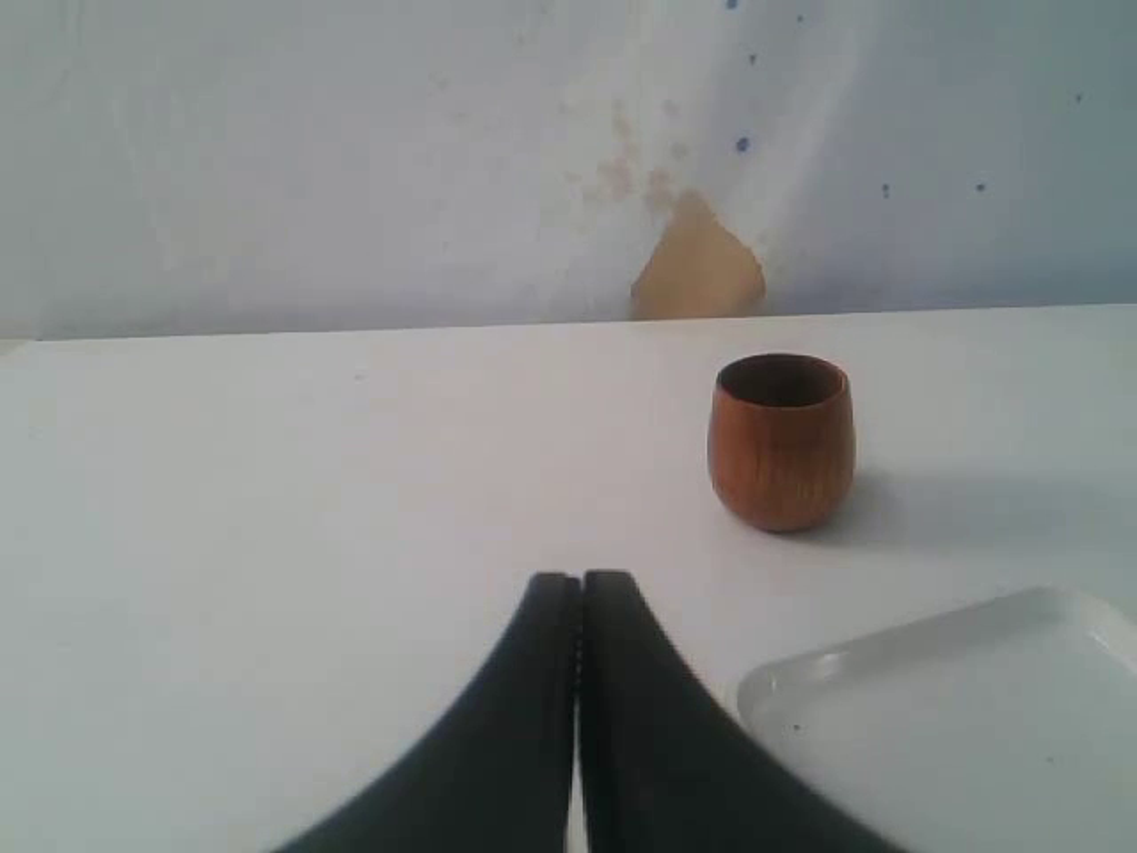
Q: Stitching this image onto the left end of a panorama, would the brown wooden cup sit nearer the stitch line than the far edge?
A: yes
Q: If the camera panned right, would the brown wooden cup's distance from the centre of the view grow?
A: no
